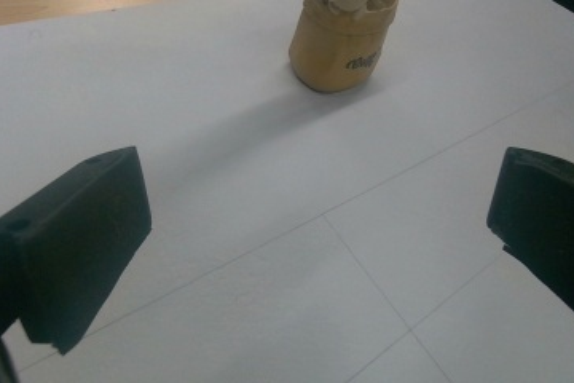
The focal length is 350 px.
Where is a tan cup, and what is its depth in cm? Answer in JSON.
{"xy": [337, 42], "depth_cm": 27.9}
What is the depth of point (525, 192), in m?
0.077
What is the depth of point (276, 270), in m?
0.219
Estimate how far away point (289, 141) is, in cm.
28.3
